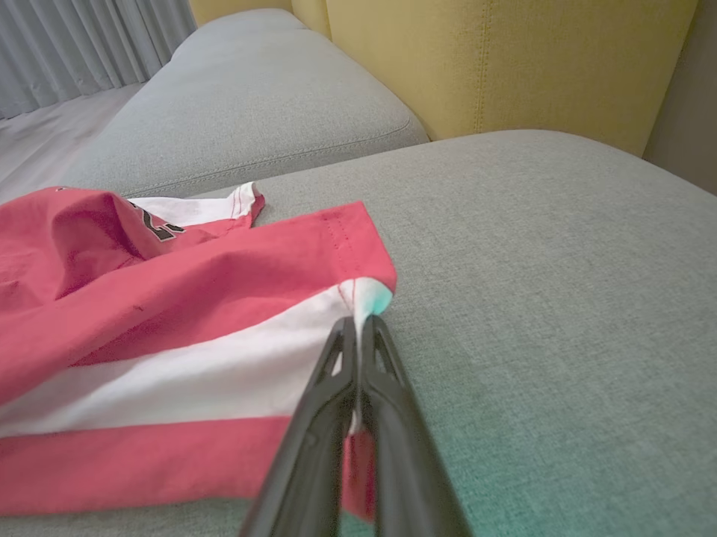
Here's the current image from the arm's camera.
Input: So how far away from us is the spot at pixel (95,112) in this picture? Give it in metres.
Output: About 2.419 m
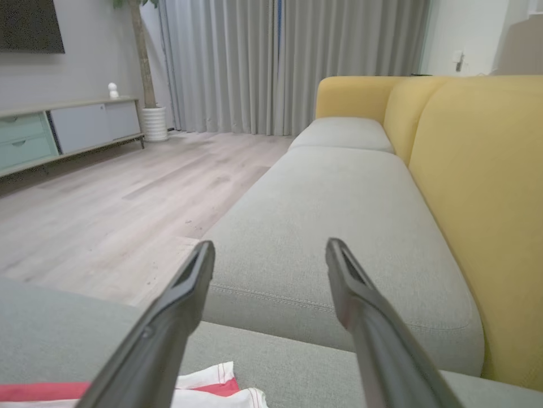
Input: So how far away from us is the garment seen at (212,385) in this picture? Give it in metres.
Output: About 0.266 m
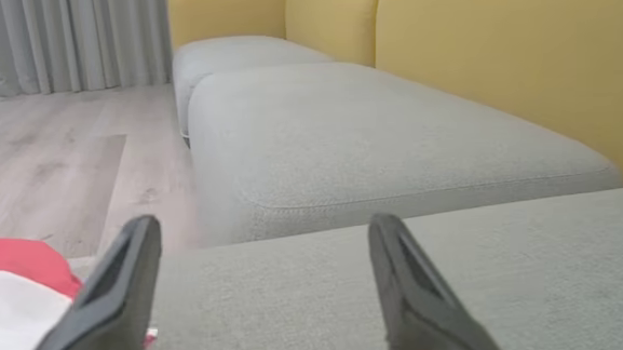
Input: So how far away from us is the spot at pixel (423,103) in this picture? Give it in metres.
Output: About 1.000 m
